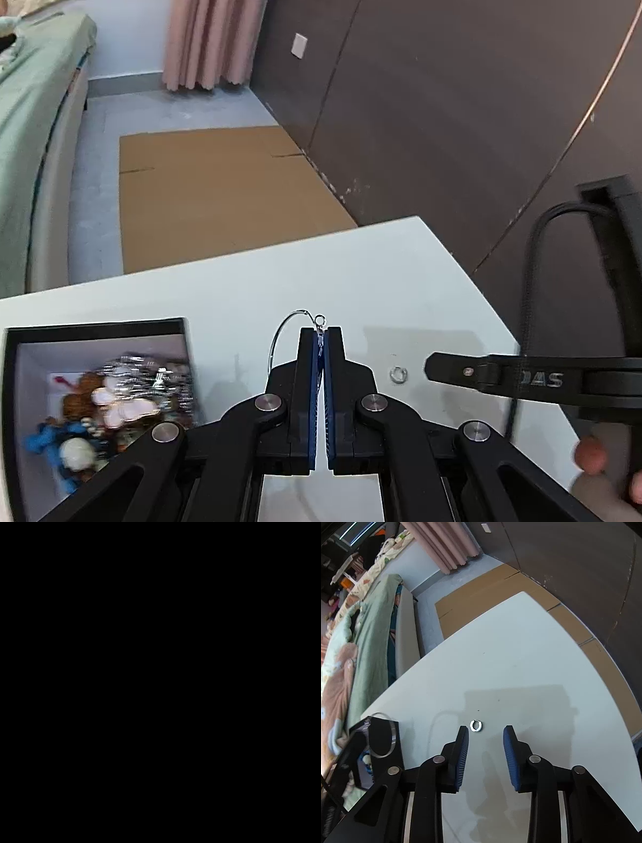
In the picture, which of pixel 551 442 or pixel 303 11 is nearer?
pixel 551 442

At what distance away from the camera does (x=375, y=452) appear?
0.07 m

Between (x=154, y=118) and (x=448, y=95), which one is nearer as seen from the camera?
(x=448, y=95)

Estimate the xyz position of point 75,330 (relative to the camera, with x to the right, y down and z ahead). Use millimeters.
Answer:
(-123, 36, 130)

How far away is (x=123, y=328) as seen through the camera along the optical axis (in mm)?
140

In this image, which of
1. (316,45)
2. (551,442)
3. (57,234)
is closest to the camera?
(551,442)

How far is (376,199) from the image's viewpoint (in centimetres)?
92.9

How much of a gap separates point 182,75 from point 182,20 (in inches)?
10.85

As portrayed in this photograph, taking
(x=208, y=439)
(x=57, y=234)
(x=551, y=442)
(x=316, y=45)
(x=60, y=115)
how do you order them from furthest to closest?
(x=316, y=45) → (x=60, y=115) → (x=57, y=234) → (x=551, y=442) → (x=208, y=439)

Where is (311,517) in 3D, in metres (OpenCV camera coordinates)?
(-0.005, 0.149, 0.150)

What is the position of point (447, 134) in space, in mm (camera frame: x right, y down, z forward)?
(288, -285, 674)

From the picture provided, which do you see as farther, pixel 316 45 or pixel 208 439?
pixel 316 45

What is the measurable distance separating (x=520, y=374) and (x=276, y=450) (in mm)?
103

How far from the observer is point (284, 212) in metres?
0.97

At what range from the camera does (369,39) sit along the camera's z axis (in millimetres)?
788

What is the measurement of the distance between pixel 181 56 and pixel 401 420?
1.52 meters

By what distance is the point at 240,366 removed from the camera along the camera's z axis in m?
0.20

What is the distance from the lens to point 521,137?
1.723 feet

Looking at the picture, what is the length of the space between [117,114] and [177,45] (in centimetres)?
38.5

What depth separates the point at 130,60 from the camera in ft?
3.71

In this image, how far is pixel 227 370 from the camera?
0.652 ft

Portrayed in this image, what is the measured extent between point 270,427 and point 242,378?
135mm

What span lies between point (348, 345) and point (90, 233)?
2.655ft
